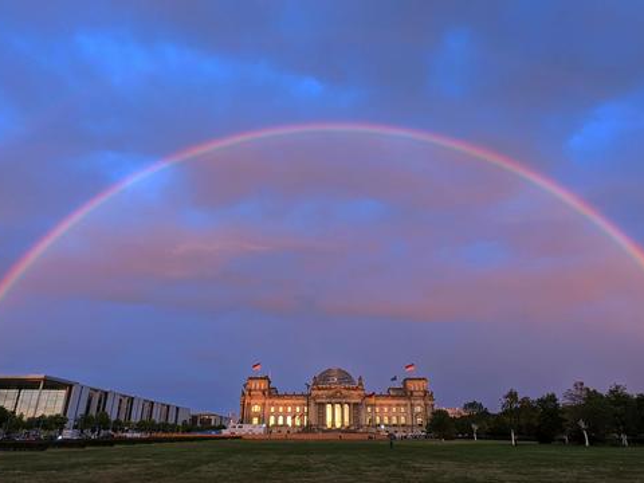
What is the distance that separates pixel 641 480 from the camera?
2776 centimetres

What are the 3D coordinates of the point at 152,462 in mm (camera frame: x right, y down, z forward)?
(-13163, 17184, 43485)

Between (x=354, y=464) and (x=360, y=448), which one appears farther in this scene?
(x=360, y=448)

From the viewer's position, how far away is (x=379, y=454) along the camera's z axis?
2321 inches

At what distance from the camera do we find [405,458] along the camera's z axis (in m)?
50.4

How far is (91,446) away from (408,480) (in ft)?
215

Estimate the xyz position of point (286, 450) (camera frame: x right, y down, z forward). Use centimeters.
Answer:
(-446, 2634, 7038)

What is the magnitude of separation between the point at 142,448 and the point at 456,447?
1708 inches

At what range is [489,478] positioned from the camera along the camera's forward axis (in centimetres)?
2950

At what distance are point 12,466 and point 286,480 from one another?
2092cm

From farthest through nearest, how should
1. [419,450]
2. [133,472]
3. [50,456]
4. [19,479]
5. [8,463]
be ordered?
[419,450] → [50,456] → [8,463] → [133,472] → [19,479]

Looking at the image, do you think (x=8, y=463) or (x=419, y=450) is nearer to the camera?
(x=8, y=463)

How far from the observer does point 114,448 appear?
74049 mm

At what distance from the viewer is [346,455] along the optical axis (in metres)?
56.1

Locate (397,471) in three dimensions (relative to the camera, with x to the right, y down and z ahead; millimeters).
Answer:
(4694, 14263, 34511)

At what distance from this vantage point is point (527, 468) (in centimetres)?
3623

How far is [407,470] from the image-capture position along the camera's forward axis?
35474mm

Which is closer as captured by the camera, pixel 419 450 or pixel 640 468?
pixel 640 468

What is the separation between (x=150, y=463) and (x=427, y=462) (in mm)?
21243

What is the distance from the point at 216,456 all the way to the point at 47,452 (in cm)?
2019

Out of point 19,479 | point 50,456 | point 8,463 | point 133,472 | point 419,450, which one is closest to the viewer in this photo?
point 19,479

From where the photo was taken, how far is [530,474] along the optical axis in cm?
3196

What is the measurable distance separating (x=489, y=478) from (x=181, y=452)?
136 ft
